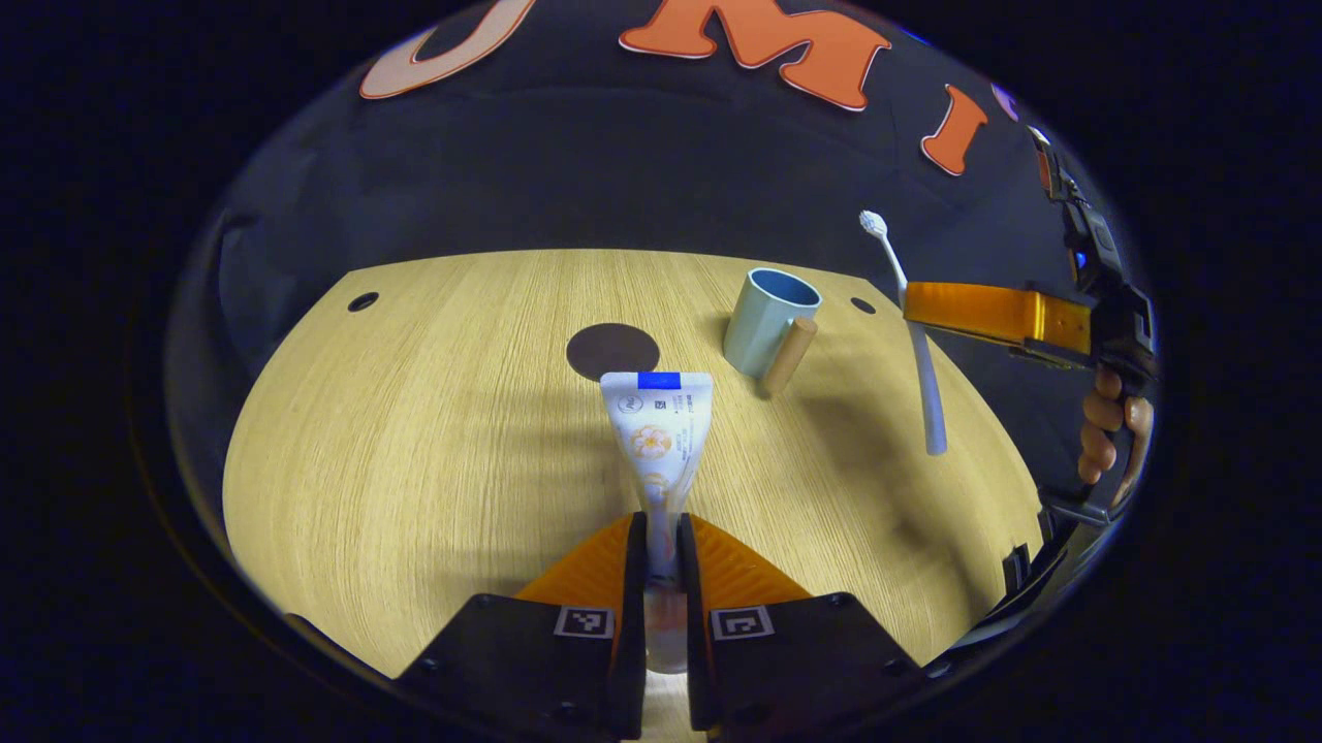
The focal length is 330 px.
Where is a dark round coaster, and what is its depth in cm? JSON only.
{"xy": [612, 350], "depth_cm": 31.8}
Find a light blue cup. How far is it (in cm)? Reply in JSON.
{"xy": [769, 320], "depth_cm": 27.6}
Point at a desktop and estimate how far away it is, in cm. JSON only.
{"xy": [413, 464], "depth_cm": 19.5}
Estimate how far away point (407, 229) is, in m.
0.36
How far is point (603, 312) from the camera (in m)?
0.36
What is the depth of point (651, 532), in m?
0.11
